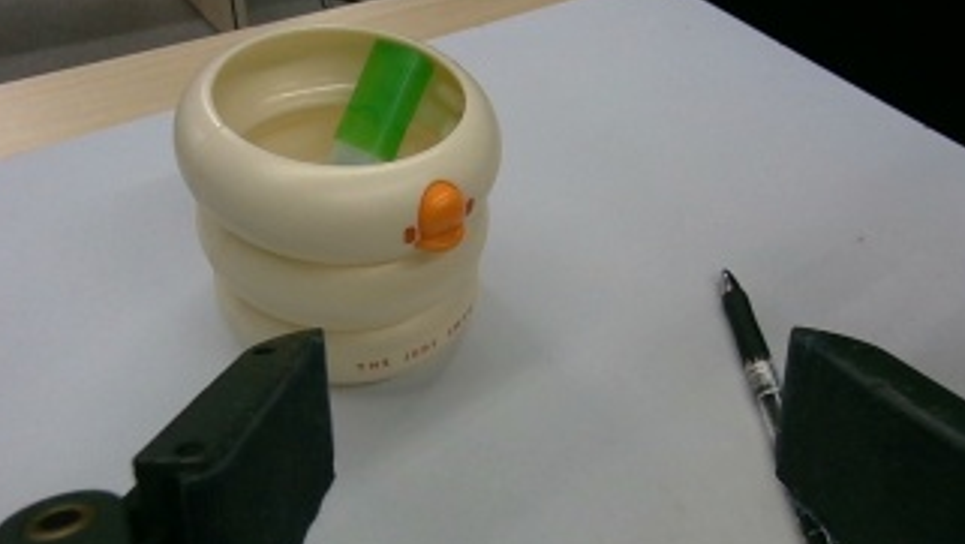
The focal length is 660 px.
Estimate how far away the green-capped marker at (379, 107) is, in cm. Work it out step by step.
Real span ≈ 2.3 cm
Edges: (351, 95), (409, 120)
Span in the image = sqrt((409 - 351)^2 + (120 - 95)^2) = 63 px
Distance from the camera = focal length * real span / span in the image = 660 * 2.3 / 63 = 24.1 cm
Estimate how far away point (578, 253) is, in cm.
31.8
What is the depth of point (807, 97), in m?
0.449
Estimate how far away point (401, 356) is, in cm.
23.6
